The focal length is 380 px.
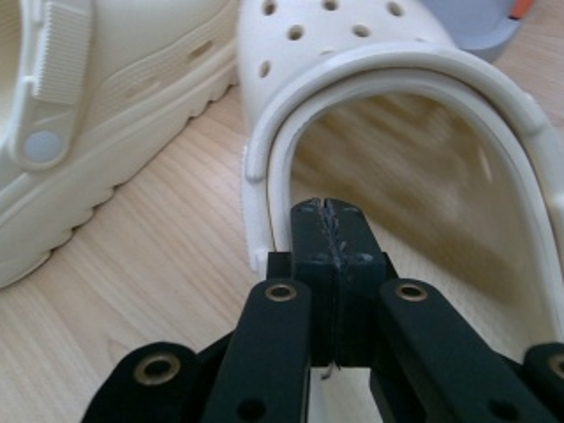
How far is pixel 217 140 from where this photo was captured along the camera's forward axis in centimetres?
22.0

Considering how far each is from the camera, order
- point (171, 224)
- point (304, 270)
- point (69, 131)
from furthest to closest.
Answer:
1. point (171, 224)
2. point (69, 131)
3. point (304, 270)

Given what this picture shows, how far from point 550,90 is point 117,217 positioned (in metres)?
0.240

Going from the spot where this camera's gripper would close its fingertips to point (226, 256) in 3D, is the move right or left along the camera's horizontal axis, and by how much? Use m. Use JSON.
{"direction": "left", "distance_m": 0.039}

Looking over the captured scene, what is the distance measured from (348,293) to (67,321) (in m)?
0.171

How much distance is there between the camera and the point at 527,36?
20.9 centimetres

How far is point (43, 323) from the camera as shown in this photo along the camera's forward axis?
0.196m

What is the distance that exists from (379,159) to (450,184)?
0.036 meters

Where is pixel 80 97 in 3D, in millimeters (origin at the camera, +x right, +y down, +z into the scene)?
(-88, -50, 169)

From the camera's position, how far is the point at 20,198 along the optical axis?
0.178 m

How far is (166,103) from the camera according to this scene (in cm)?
20.8

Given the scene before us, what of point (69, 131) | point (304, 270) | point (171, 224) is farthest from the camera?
point (171, 224)

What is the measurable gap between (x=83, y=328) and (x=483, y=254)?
0.624 feet

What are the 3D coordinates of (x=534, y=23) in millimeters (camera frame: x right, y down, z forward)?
(143, -106, 211)

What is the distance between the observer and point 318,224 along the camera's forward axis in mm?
96

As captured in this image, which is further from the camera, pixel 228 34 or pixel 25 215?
pixel 228 34

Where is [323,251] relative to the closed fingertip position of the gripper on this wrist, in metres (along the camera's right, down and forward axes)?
(-0.003, 0.002, -0.028)

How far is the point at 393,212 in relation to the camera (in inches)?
7.23

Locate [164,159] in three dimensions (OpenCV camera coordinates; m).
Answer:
(-0.067, -0.030, 0.222)

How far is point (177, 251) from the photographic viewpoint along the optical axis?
7.77 inches

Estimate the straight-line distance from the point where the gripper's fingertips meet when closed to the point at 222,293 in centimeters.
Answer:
8.8

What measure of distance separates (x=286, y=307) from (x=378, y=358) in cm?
2.5

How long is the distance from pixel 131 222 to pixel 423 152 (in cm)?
15.6

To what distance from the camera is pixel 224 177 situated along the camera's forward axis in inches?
8.24

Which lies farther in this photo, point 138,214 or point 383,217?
point 138,214

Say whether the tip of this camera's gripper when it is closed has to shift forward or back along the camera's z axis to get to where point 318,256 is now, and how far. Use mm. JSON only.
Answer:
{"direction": "back", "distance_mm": 31}

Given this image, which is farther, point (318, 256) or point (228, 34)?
point (228, 34)
